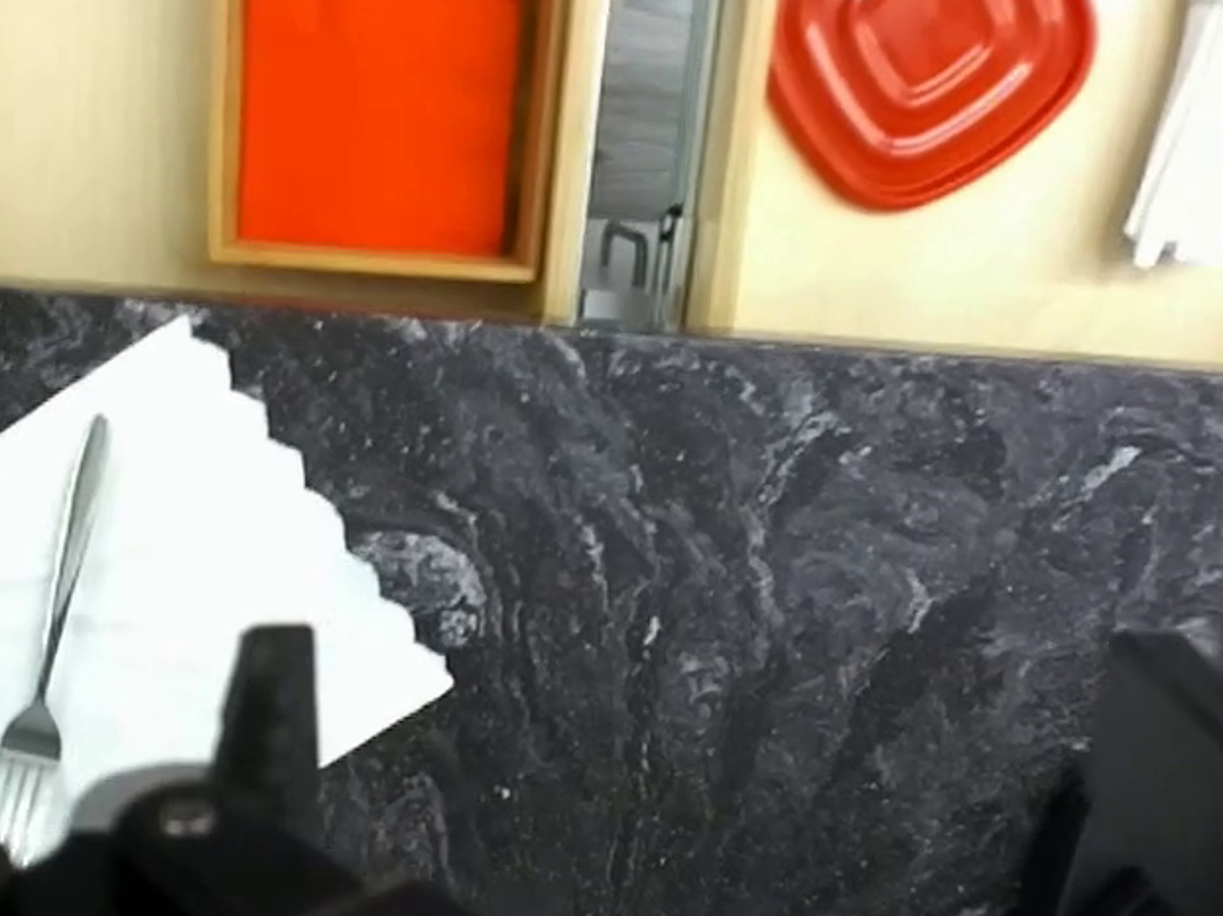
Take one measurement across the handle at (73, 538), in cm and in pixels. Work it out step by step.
Real size ≈ 12.2 cm
Opposite edges: (42, 699), (98, 417)
Apparent size = √((98 − 42)² + (699 − 417)²) = 288 px
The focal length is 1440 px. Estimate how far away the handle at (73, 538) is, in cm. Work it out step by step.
Distance from the camera = focal length × real size ÷ apparent size = 1440 × 12.2 ÷ 288 = 61.0 cm
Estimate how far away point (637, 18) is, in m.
0.719
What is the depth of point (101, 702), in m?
0.611
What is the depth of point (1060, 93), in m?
0.721
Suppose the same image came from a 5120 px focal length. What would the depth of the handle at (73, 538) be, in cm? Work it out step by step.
Distance from the camera = focal length × real size ÷ apparent size = 5120 × 12.2 ÷ 288 = 216.9 cm
